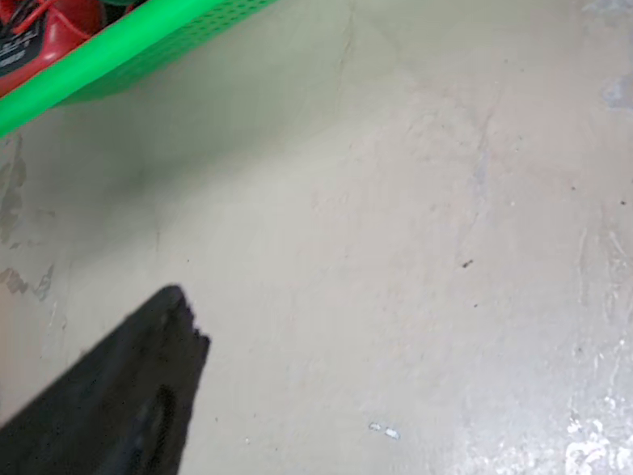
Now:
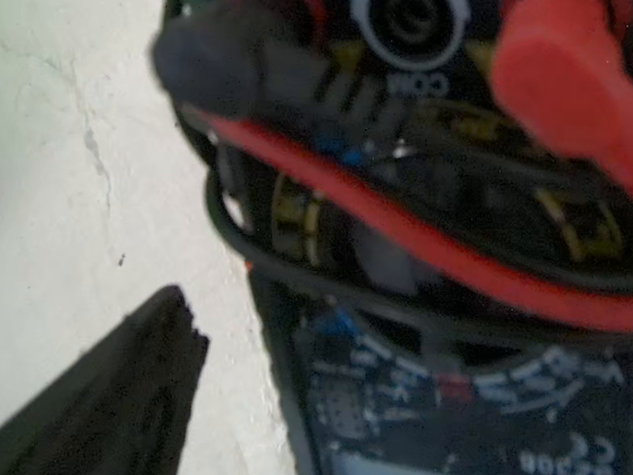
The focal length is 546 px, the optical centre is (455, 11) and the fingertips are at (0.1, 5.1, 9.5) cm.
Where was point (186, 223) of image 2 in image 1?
[551, 257]
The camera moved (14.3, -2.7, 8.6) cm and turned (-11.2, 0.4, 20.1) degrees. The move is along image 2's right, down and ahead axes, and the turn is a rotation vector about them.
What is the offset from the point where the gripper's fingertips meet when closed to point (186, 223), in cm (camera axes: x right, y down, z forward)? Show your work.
Match in image 1: (551, 257)
Lens distortion: small
Without the rotation = (551, 257) rotated by (11.2, -0.4, -20.1) degrees = (598, 96)
Parallax in x = 598 - 186 = 412 px
Pixels from centre = 598 - 455 = 143 px
Depth = (focal length * move right - pixels from centre * move ahead) / parallax = (546 * 14.3 - 143 * 8.6) / 412 = (7807.8 - 1229.8) / 412 = 6578 / 412 = 16.0 cm
Right of the camera: about -7.9 cm
Down from the camera: about 5.8 cm
From the fingertips = (right, down, depth) - fingertips = (-7.9, 5.8, 16.0) - (0.1, 5.1, 9.5) = (-8.0, 0.7, 6.5) cm
Is that point where the fingertips would close? no
